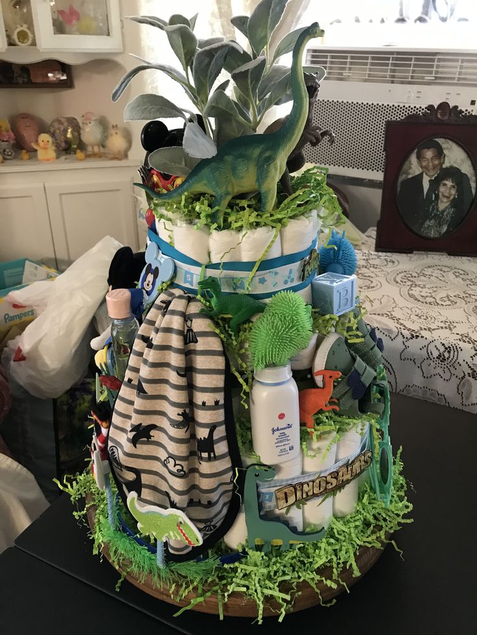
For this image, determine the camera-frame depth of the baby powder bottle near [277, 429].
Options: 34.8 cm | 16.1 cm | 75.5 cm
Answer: 75.5 cm
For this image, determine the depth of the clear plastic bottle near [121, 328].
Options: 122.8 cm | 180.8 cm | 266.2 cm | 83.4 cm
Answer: 83.4 cm
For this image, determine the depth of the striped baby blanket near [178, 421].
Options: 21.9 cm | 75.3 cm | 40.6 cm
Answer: 75.3 cm
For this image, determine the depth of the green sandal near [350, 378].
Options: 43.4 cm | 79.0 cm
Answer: 79.0 cm
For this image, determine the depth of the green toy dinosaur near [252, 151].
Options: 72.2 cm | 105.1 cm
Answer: 72.2 cm
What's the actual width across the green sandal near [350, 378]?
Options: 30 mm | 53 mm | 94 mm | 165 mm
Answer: 53 mm
